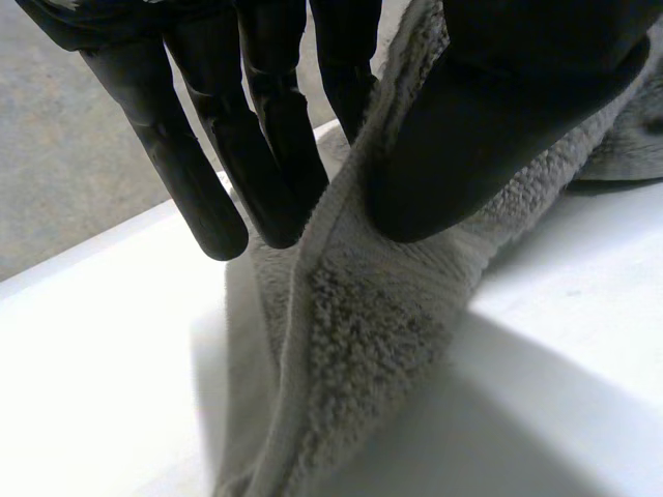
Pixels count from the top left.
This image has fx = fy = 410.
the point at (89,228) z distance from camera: 0.57 m.
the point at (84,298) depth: 0.31 m.
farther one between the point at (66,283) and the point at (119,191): The point at (119,191).
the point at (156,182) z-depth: 0.59 m.
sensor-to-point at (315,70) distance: 0.64 m.
